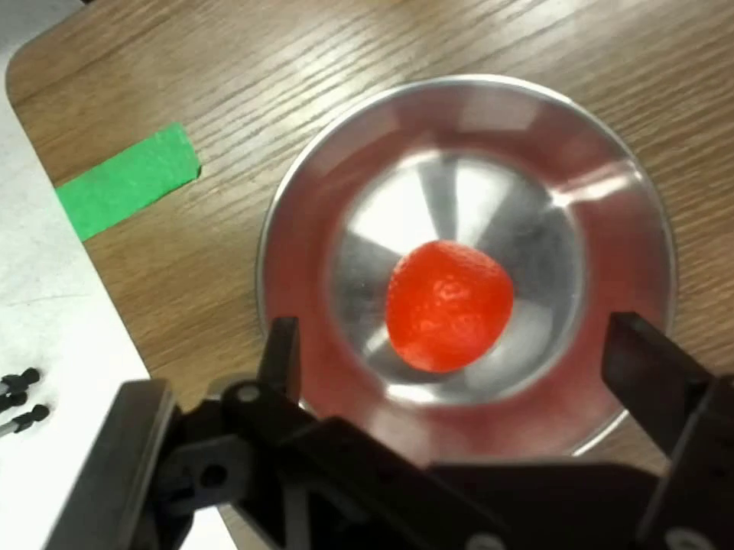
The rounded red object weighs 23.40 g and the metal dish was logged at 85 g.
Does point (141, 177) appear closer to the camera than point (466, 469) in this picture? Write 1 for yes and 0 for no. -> 0
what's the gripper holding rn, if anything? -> Nothing, the jaws are open
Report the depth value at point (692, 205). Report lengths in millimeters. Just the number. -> 205
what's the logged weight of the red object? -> 23.40 g
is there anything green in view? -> Yes, there's a green strip on the wood surface.
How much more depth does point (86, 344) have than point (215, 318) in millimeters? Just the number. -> 750
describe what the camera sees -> A rounded red object sits in a shiny round metal dish on a wood-grain surface, with dark gripper jaws at the bottom and a green strip to the left.
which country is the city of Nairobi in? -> Kenya
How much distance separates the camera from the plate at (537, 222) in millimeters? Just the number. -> 208
